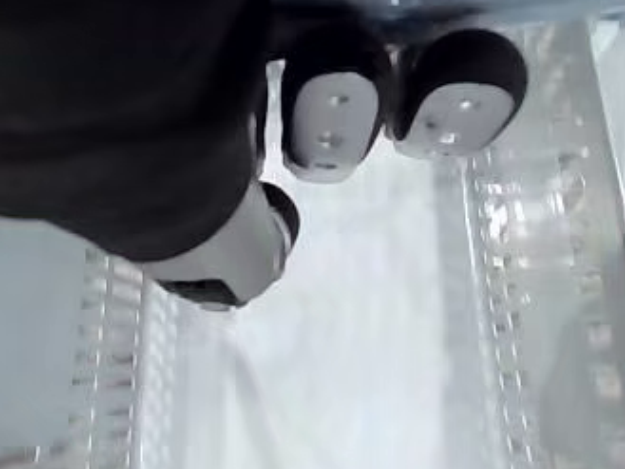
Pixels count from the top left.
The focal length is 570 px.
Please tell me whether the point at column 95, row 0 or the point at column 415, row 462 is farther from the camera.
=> The point at column 415, row 462 is deeper.
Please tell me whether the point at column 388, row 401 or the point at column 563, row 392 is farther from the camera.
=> The point at column 388, row 401 is deeper.
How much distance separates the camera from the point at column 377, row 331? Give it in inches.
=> About 14.5 in from the camera.
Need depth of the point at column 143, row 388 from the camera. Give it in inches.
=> About 14.2 in.
